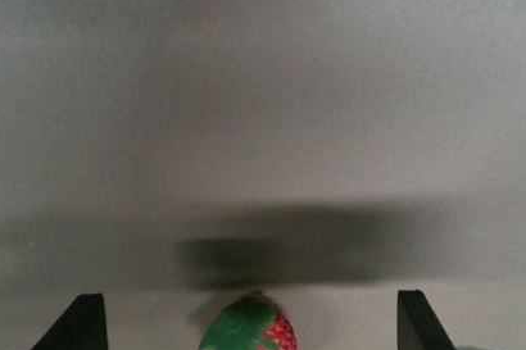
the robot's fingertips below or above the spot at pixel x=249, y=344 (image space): Above.
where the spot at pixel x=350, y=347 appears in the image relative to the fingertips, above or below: Below.
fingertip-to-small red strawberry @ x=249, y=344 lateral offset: Left: 0.1 cm.
